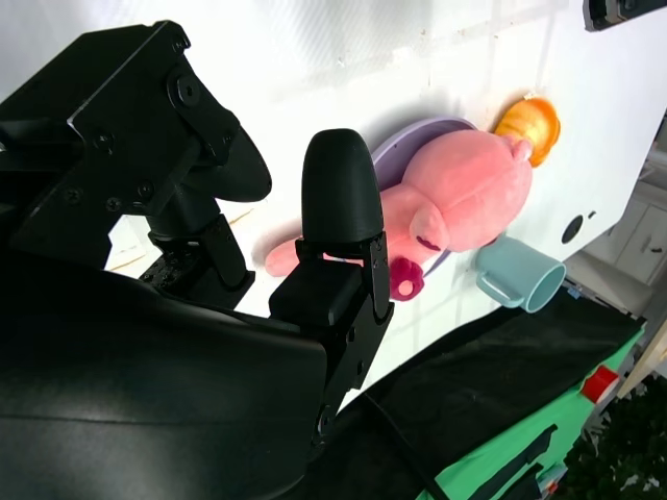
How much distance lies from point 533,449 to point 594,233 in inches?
22.29

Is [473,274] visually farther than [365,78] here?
Yes

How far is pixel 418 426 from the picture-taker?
0.88 meters

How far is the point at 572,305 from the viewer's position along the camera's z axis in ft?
3.55

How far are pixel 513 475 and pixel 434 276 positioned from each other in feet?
2.57

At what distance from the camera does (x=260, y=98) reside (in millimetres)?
278

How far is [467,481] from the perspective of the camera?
847mm

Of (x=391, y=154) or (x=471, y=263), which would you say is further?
(x=471, y=263)

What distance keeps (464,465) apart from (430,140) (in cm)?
70.0

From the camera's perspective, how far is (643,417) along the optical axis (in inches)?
118.85

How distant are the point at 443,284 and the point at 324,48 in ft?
1.19

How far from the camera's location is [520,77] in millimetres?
427

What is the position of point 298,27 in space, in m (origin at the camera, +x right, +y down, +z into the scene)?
(-0.025, -0.148, 0.268)

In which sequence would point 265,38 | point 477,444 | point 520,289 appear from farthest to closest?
point 477,444 → point 520,289 → point 265,38

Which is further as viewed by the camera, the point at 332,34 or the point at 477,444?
the point at 477,444

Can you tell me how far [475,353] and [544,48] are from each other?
2.407 ft

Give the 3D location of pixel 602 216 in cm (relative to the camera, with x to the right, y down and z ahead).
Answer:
(51.4, -7.1, 78.5)

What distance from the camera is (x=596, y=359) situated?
96.4 cm

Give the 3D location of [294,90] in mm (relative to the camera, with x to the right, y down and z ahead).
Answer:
(-29, -115, 289)

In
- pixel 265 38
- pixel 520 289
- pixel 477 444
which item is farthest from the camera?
pixel 477 444

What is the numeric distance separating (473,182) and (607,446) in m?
3.65

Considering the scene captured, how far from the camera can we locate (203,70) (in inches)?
9.78

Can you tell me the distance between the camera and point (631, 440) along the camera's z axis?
3.04 m
